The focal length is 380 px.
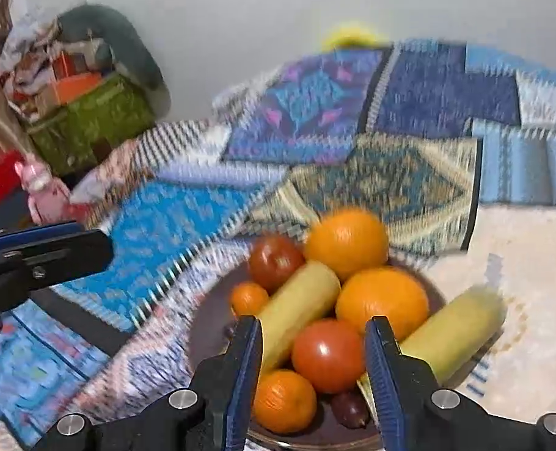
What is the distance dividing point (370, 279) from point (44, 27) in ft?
6.584

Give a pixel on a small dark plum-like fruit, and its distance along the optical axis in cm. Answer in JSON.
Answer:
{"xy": [350, 408], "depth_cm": 20.2}

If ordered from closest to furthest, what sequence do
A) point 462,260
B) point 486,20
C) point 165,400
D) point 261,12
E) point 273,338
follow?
point 165,400 < point 273,338 < point 462,260 < point 486,20 < point 261,12

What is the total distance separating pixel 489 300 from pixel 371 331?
0.489ft

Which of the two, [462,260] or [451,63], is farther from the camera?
[451,63]

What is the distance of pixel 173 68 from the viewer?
1.552m

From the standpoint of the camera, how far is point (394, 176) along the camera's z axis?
0.410 m

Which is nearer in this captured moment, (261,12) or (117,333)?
(117,333)

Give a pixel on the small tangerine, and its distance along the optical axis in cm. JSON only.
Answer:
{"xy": [249, 298], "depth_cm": 27.1}

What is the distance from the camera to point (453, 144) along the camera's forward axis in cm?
41.5

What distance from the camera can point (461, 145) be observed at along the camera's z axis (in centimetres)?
40.7

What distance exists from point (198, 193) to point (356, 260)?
320 millimetres

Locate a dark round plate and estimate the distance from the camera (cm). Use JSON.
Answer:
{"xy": [211, 321], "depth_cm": 28.3}

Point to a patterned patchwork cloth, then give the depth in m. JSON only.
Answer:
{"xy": [175, 223], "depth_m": 0.449}

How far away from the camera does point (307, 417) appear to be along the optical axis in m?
0.194

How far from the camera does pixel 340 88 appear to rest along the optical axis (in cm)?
54.3

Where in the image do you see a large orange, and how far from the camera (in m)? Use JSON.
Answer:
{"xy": [347, 243], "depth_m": 0.272}

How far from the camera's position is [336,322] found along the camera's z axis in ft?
0.754

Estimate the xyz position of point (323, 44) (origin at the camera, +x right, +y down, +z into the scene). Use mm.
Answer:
(160, -681, 1303)

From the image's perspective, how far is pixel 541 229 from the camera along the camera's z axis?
28.0 cm

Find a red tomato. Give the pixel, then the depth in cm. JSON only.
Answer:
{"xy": [275, 261], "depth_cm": 28.9}

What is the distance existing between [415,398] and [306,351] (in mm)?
149

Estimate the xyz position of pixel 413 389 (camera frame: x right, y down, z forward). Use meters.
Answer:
(0.032, 0.039, 0.079)
